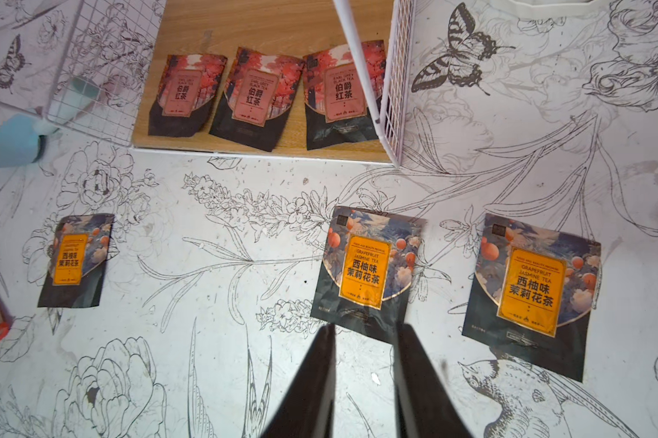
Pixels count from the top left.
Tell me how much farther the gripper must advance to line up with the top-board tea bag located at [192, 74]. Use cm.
25.5 cm.
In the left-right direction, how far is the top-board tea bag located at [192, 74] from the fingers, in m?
0.183 m to the left.
